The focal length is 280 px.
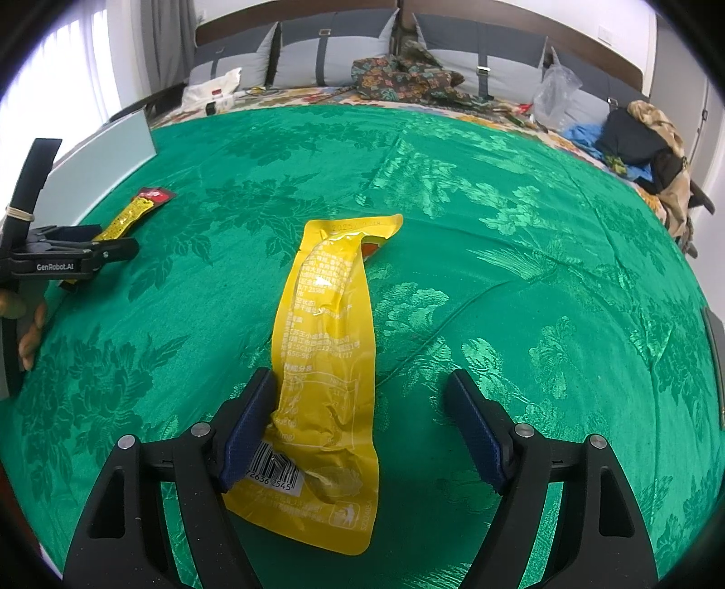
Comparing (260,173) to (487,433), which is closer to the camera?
(487,433)

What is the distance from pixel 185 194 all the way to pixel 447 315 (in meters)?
0.281

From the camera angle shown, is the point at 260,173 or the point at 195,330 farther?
the point at 260,173

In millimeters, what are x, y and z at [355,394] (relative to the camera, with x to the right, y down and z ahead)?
(-1, 36, 103)

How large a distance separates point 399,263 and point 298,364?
0.304ft

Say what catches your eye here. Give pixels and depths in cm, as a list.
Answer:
- plain yellow snack packet (331, 363): 10.7 cm
- red-topped packet (132, 213): 20.8 cm

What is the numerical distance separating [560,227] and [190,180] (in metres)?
0.395

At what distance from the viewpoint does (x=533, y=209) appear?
0.714ft

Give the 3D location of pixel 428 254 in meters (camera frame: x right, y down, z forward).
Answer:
(0.045, -0.029, 0.175)

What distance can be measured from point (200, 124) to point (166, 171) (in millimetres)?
276

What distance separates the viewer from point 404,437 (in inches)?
4.22

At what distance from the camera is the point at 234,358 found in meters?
0.131

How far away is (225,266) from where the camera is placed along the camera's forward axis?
0.564 ft

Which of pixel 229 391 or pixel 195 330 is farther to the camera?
pixel 195 330

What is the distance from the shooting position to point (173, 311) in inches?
5.85

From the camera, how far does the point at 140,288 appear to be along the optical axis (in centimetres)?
16.1

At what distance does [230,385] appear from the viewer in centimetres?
12.1

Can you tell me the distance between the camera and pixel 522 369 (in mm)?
124
